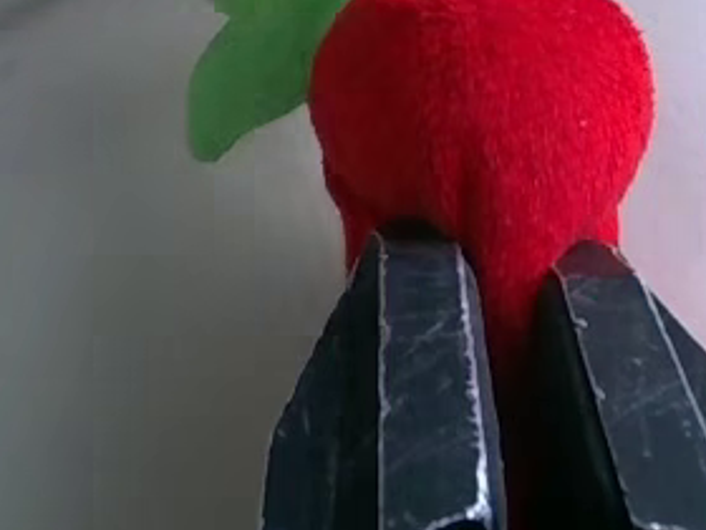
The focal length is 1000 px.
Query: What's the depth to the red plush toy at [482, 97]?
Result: 8.4 cm.
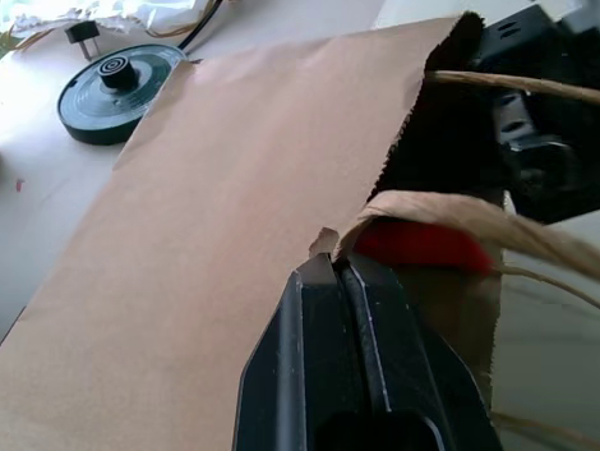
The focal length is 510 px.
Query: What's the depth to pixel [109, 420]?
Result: 12.7 cm.
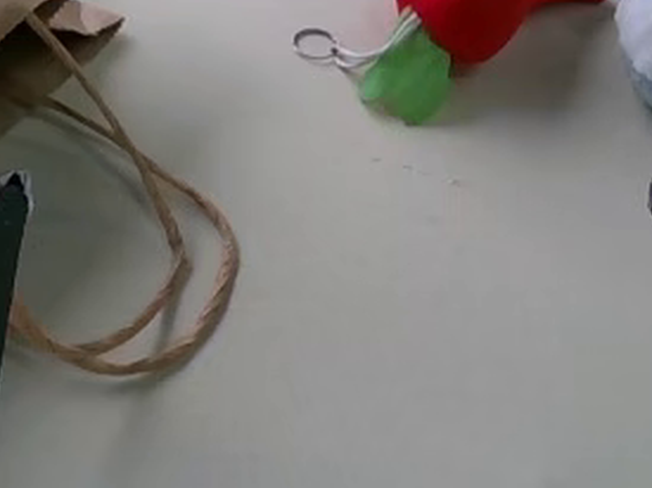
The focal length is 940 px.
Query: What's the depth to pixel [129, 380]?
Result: 24.6 cm.
